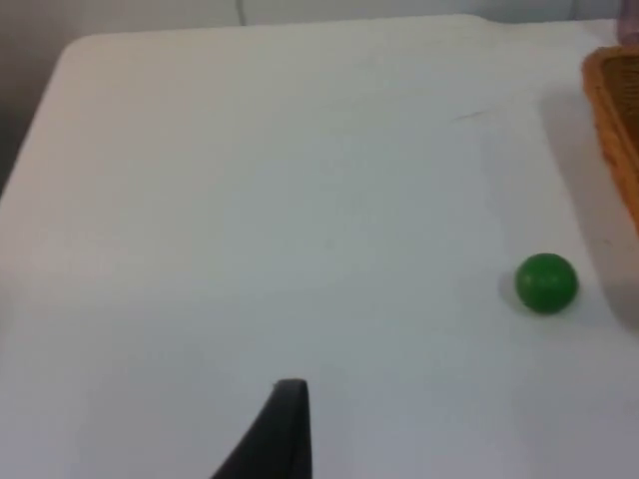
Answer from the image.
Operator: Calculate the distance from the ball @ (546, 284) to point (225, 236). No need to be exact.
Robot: 263 mm
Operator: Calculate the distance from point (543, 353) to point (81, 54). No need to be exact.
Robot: 610 mm
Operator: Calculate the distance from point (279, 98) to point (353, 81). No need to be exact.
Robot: 85 mm
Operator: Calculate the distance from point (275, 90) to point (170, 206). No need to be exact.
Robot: 194 mm
